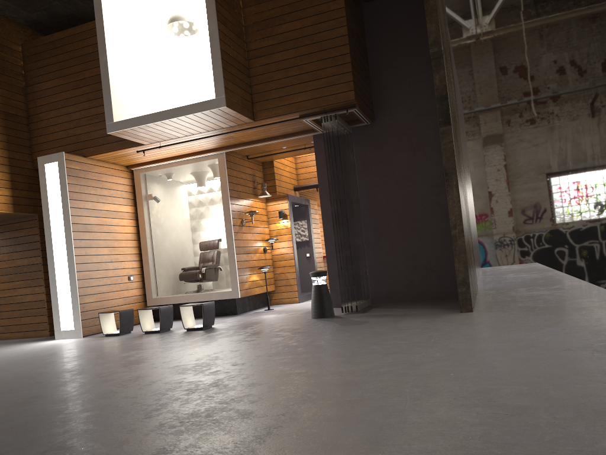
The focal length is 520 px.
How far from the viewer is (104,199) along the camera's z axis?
31.1 ft

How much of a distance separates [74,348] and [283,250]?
4.94 m

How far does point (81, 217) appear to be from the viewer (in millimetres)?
8883

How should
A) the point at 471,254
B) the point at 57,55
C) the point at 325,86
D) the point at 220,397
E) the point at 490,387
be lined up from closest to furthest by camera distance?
the point at 490,387
the point at 220,397
the point at 325,86
the point at 471,254
the point at 57,55

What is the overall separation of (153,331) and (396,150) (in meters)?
4.88

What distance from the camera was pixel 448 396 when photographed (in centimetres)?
290

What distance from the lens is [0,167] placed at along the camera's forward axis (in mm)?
8873

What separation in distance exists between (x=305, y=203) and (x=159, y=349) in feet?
21.6

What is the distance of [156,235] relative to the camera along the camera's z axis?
10535 millimetres

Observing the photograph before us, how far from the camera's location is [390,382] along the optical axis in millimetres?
3367

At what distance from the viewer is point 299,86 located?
7.78 m

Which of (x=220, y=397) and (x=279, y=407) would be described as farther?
(x=220, y=397)

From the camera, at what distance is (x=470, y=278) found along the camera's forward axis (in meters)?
6.69

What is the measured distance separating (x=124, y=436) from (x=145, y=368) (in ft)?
7.08

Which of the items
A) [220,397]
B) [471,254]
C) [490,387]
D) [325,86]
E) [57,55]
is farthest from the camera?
[57,55]

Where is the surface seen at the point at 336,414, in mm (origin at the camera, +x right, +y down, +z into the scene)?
(178, 856, 2796)

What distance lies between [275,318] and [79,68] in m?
5.54

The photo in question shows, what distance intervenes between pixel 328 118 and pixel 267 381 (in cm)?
510

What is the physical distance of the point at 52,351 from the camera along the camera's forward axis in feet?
23.5

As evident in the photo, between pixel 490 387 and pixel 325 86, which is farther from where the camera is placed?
pixel 325 86

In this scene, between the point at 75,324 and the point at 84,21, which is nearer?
the point at 75,324

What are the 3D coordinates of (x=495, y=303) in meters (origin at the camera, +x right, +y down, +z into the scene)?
(2.63, 0.68, 7.19)

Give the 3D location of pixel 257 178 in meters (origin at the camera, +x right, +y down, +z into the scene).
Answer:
(-0.95, -1.58, 10.95)
